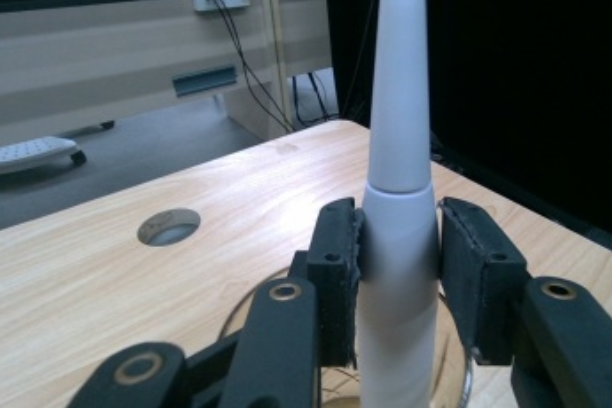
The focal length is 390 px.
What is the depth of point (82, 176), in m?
1.49
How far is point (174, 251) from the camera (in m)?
0.29
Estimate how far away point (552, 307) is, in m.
0.07
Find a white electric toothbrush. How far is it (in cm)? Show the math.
Location: (398, 302)
Edge pixels: (362, 207), (435, 211)
Span in pixels = sqrt((435 - 362)^2 + (211 - 207)^2) = 73 px
Actual span: about 1.8 cm
Depth = focal length * actual span / span in pixels = 390 * 1.8 / 73 = 9.6 cm
